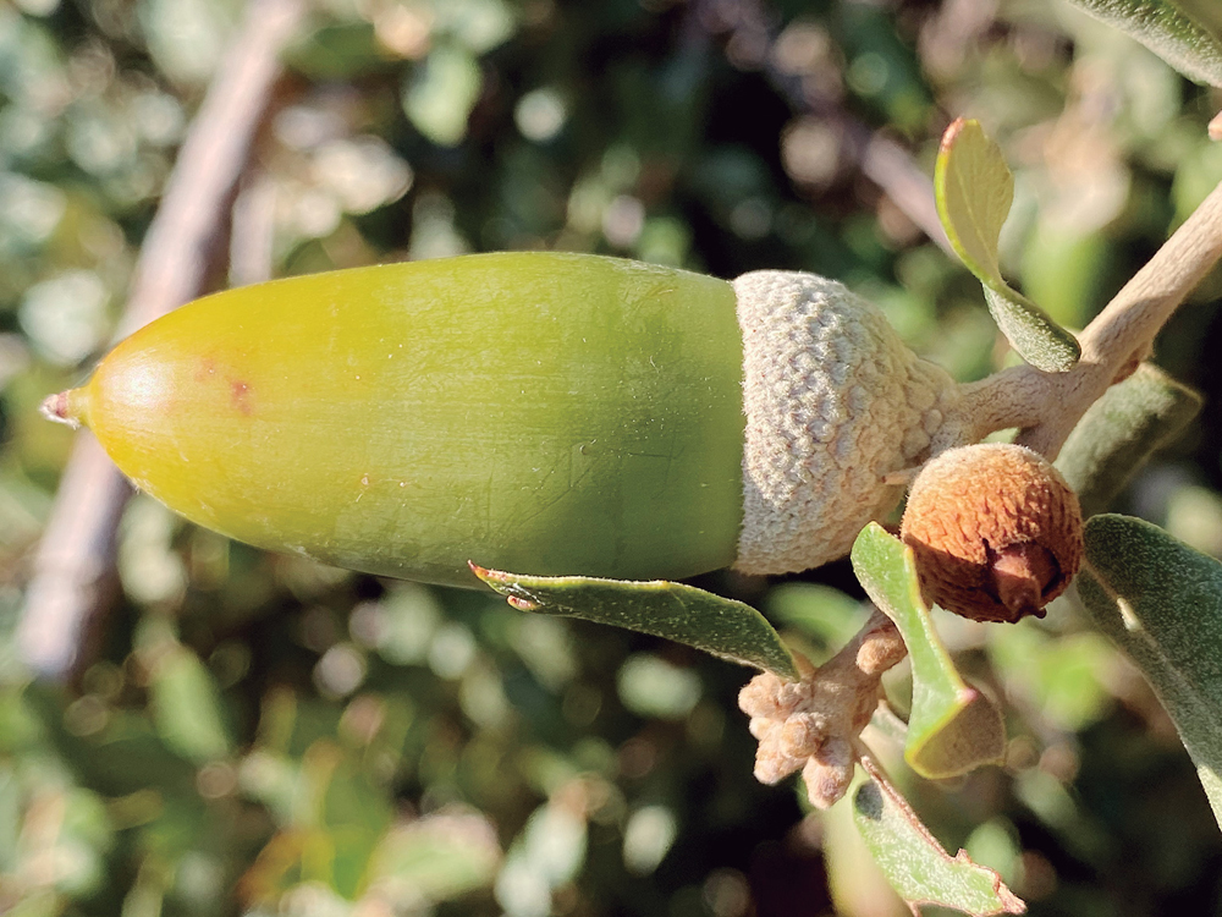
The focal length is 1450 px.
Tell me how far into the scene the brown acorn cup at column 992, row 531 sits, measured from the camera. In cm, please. I'd estimate 5.2 cm.
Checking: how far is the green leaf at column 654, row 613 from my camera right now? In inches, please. It's about 2.0 in away.
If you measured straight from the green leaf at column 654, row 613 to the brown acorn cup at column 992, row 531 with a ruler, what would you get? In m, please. Approximately 0.013 m.
